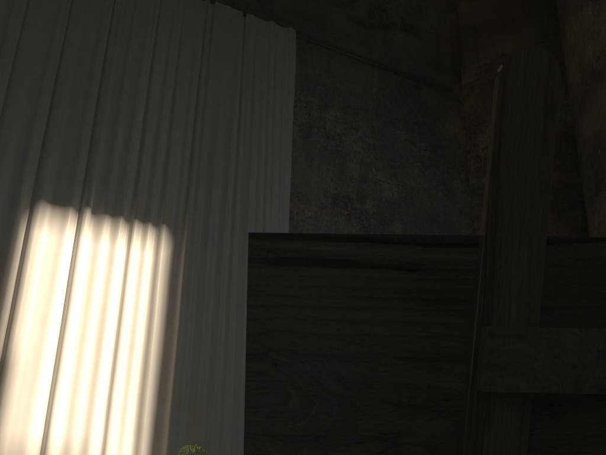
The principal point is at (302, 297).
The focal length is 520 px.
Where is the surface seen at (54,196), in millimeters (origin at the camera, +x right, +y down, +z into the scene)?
(-3291, -1344, 6895)

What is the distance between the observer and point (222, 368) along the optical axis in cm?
722

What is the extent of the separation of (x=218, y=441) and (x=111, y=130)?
465cm

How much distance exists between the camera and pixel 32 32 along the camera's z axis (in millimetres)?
7317

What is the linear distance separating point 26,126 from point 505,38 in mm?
9436

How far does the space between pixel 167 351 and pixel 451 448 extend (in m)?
6.91

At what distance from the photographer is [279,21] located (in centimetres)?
949

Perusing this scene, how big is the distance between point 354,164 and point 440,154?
2.09m

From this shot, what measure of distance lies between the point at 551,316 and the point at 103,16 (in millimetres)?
9147

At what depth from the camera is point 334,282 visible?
41 cm

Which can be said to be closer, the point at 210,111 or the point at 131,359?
the point at 131,359

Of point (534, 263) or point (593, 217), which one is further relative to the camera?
point (593, 217)

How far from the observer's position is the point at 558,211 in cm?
963

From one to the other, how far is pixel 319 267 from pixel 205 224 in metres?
7.51

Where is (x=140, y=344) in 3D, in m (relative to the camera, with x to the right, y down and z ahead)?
(-2.15, 0.62, 6.88)

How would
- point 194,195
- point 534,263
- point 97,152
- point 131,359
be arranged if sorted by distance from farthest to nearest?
point 194,195, point 97,152, point 131,359, point 534,263

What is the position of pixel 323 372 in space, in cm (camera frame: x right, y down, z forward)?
(2, 6, 40)

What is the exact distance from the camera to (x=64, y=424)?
20.7 ft

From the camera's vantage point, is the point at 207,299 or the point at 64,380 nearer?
the point at 64,380

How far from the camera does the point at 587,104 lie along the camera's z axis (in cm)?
829

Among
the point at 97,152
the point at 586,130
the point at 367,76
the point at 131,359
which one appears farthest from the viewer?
the point at 367,76

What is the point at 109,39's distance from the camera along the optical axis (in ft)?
25.5

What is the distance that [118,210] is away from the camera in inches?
283
